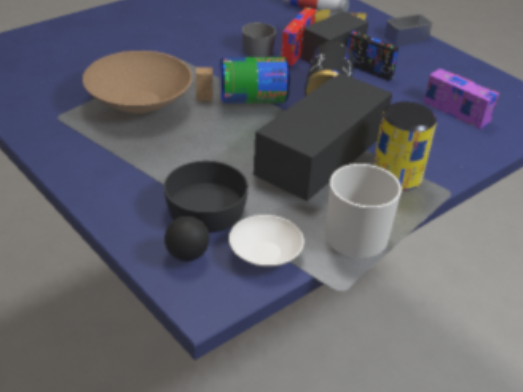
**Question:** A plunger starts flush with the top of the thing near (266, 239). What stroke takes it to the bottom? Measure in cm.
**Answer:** 2.3

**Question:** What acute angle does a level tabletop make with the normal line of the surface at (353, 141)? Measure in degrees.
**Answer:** 0

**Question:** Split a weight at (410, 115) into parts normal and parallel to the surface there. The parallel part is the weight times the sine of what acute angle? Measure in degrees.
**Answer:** 0

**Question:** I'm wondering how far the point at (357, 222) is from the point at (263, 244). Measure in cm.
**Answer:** 12.9

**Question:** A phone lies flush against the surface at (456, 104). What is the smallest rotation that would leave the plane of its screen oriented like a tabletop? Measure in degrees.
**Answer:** 90

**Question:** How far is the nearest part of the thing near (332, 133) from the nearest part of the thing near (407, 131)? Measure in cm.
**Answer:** 3.2

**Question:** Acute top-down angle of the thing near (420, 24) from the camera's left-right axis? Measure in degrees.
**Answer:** 25

